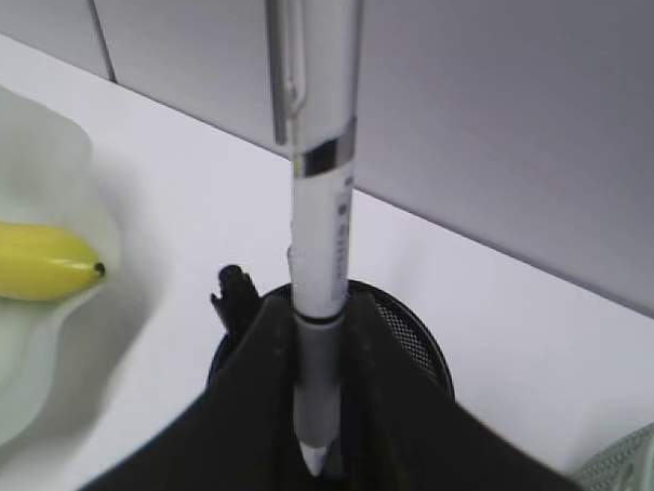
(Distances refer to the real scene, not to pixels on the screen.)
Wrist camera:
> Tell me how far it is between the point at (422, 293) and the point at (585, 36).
About 15.6 cm.
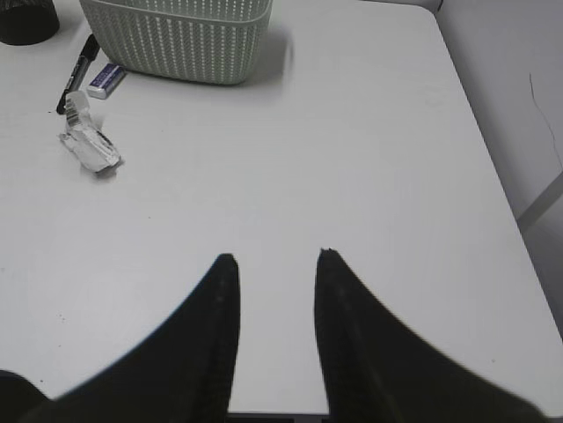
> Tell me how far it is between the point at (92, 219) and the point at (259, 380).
About 20.1 cm.
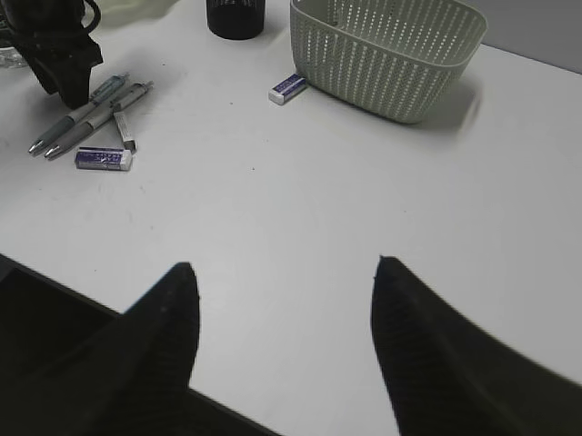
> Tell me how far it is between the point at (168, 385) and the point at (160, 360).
About 1.0 cm.
